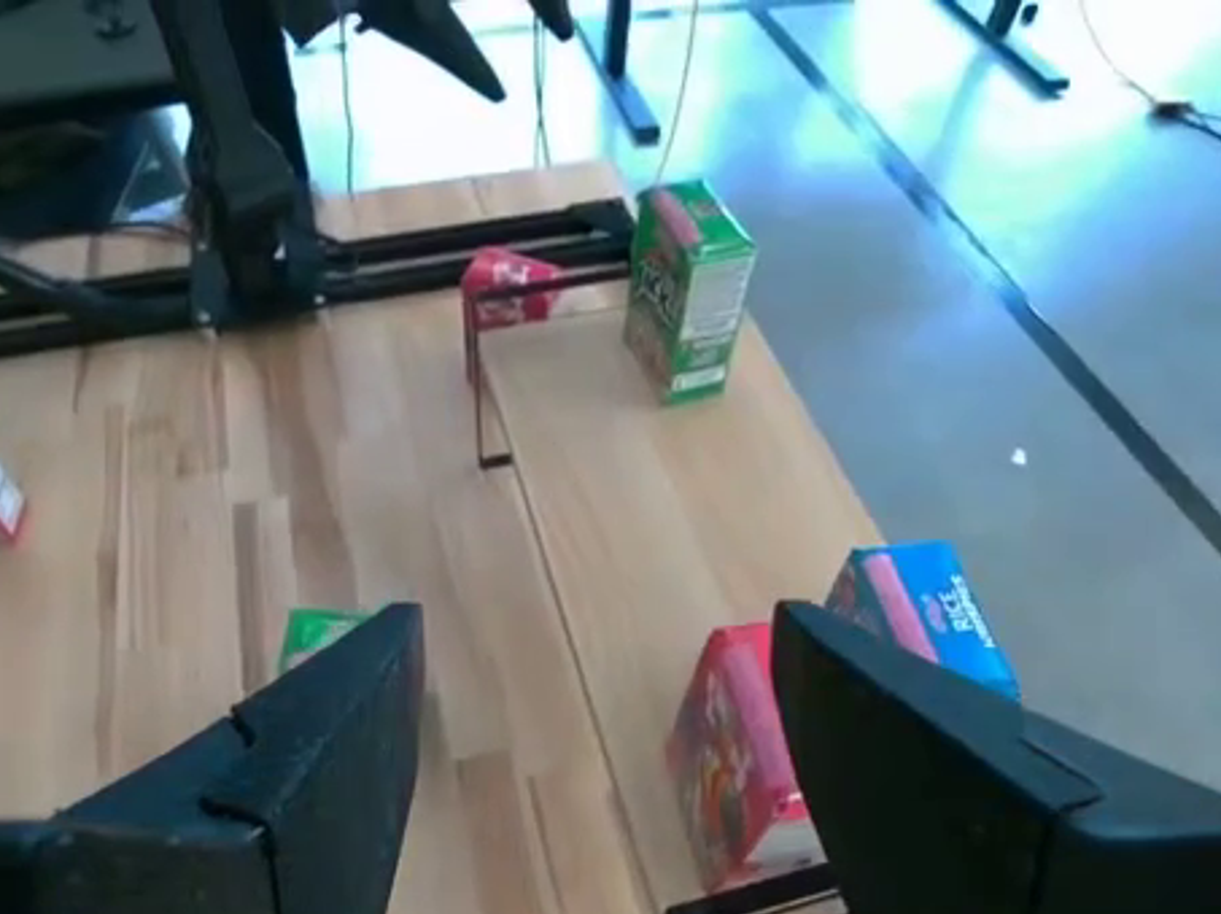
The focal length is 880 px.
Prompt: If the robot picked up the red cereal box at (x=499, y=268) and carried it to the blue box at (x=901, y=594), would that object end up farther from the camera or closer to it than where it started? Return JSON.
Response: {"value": "closer"}

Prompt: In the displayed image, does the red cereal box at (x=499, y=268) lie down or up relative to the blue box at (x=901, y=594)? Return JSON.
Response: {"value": "up"}

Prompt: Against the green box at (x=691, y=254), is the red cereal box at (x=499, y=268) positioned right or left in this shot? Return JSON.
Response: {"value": "left"}

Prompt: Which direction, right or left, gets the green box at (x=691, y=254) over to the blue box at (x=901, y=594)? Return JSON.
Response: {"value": "right"}

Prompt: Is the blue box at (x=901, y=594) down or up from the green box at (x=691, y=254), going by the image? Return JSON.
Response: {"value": "down"}

